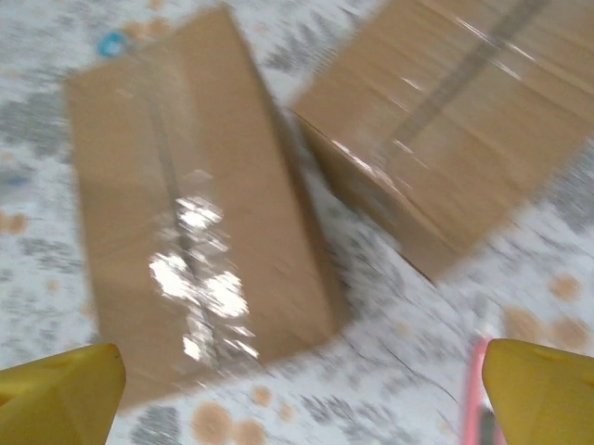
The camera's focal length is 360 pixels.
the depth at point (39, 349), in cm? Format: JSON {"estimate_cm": 41.3}
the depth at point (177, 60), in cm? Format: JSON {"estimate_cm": 24.1}
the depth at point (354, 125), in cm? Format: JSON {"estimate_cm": 20.3}
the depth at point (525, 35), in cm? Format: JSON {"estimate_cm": 19.2}
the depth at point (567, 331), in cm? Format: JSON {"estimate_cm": 29.9}
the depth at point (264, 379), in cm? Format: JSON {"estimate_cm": 34.8}
